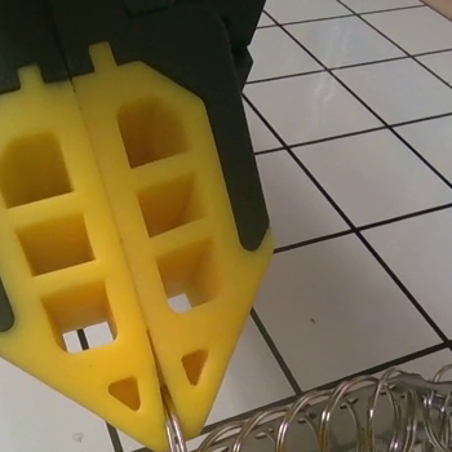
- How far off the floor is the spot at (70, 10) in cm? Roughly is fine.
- 21 cm
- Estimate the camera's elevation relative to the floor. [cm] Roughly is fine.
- 24 cm
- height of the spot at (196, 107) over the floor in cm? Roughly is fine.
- 20 cm
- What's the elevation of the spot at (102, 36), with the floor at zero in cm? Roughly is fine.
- 21 cm
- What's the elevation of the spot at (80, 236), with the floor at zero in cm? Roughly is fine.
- 18 cm
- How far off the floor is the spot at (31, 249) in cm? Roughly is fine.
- 18 cm
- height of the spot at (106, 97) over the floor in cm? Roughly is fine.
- 20 cm
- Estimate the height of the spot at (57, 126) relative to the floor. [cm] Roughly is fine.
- 20 cm
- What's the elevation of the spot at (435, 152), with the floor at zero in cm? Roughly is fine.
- 0 cm
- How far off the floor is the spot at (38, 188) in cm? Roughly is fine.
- 19 cm
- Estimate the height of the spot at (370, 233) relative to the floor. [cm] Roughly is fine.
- 0 cm
